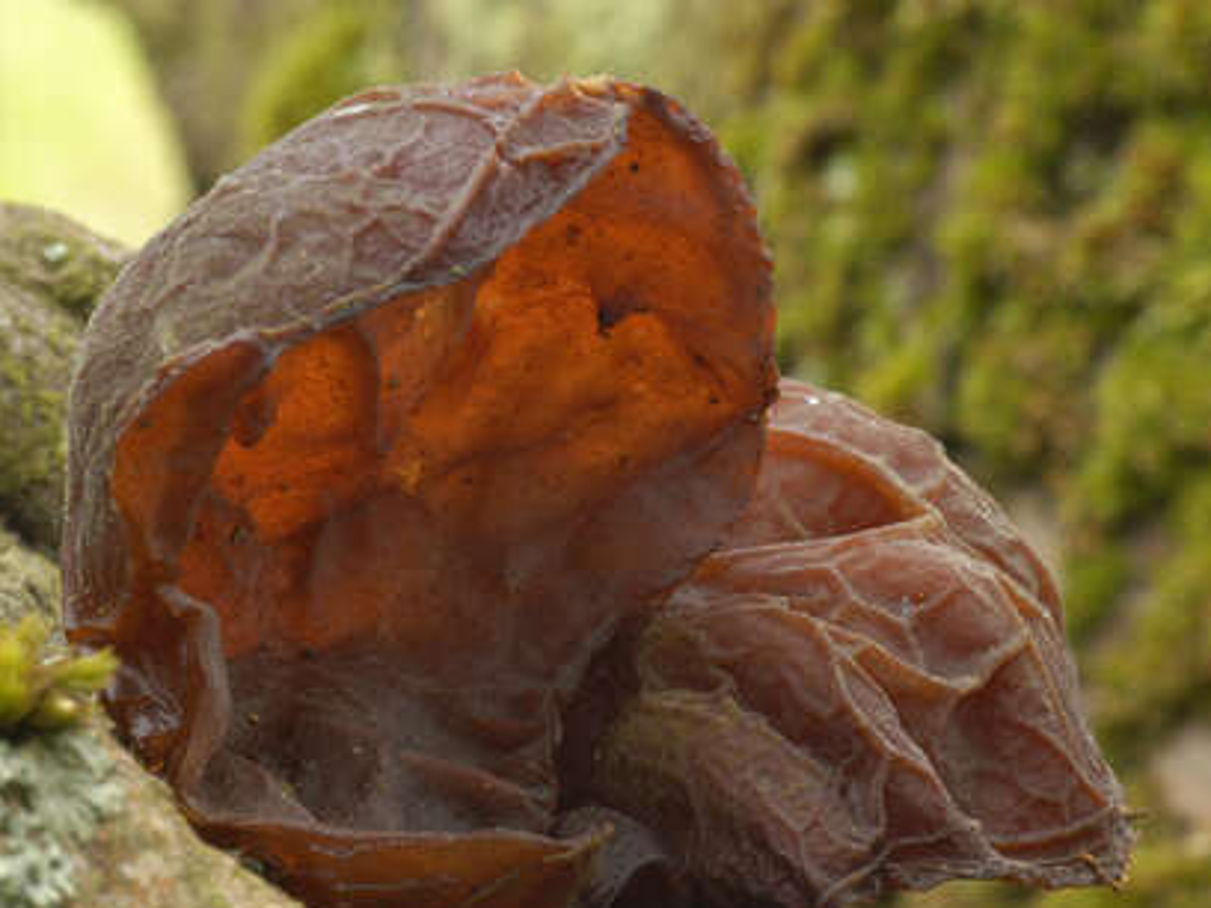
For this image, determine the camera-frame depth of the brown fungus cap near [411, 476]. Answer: Maybe 0.165 m.
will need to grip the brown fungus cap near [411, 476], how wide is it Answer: I'd put it at 0.050 m.
